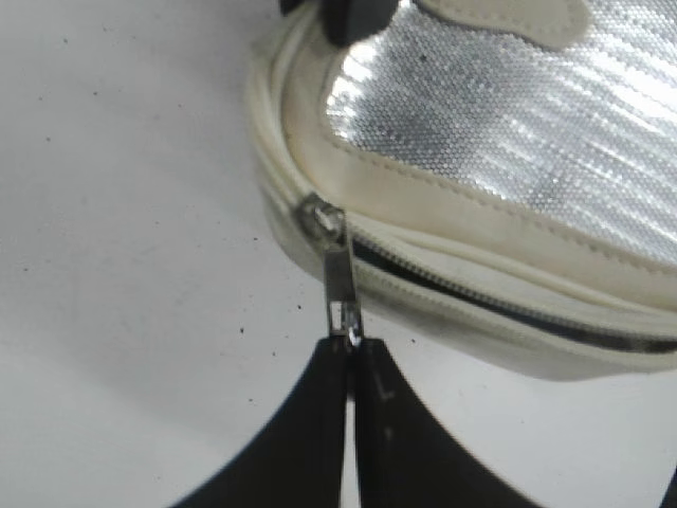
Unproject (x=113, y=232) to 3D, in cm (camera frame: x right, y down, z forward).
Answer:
(-10.6, -0.2, 24.7)

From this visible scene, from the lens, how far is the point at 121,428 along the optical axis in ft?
0.777

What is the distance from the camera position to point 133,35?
26.0 centimetres

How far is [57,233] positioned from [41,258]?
1.4 cm

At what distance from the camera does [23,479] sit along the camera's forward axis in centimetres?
23.1

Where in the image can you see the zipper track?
(508,309)

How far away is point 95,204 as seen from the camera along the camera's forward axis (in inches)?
9.79

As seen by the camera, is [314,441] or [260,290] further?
[260,290]

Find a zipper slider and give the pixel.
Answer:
(319, 217)

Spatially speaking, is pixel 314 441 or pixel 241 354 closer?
pixel 314 441

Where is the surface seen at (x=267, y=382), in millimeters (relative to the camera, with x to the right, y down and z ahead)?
(-33, 68, 243)

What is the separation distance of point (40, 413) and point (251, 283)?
0.357ft

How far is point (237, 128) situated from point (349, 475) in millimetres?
174

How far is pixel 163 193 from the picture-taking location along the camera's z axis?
9.88 inches

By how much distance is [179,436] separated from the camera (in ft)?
0.780

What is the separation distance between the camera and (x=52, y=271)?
244 mm

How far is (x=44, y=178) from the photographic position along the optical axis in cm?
24.9

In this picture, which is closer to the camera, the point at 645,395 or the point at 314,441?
the point at 314,441

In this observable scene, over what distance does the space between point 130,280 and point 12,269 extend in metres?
0.054
